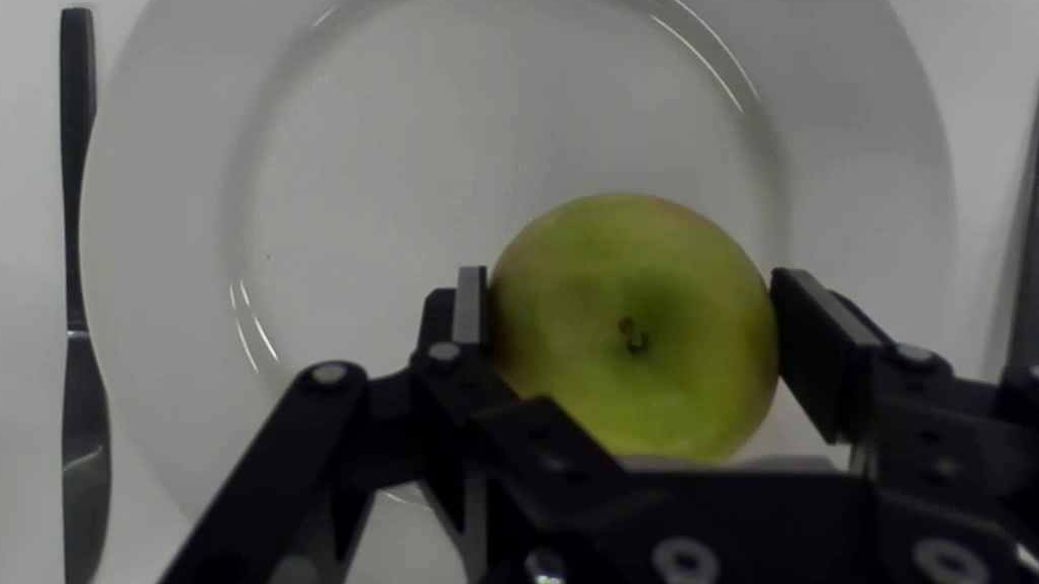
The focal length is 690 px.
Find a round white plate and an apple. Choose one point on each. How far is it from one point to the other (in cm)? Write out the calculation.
Round white plate: at (455, 41), depth ≈ 22.2 cm
Apple: at (630, 304), depth ≈ 14.7 cm
Offset across the image ≈ 8.5 cm
Depth offset = 22.2 - 14.7 = 7.5 cm
Distance = √(offset across the image² + depth offset²) = √(8.5² + 7.5²) = 11.3 cm
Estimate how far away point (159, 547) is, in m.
0.24
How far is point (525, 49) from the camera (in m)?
0.22
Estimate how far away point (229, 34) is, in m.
0.22
